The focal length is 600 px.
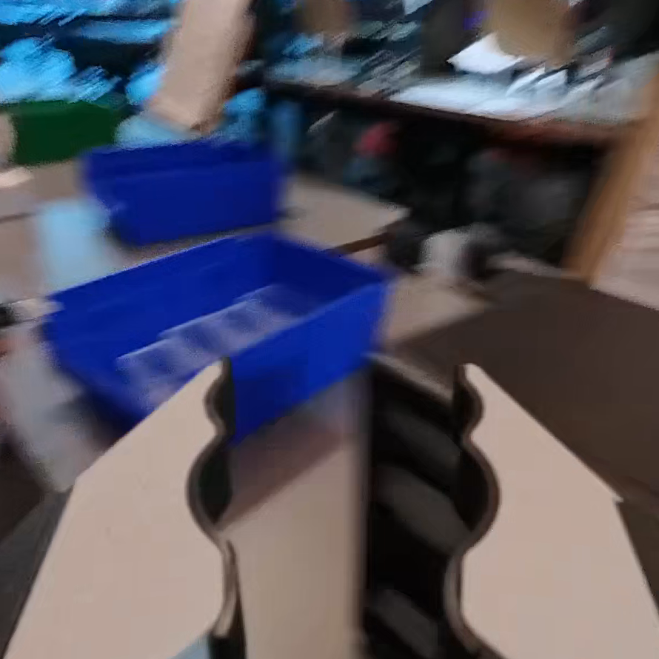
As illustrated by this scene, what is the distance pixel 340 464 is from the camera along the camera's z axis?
20.55 inches

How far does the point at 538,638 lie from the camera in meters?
0.064

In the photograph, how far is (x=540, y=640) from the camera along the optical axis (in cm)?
6.4

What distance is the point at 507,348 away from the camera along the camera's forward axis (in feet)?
0.915

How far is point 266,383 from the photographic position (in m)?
0.544
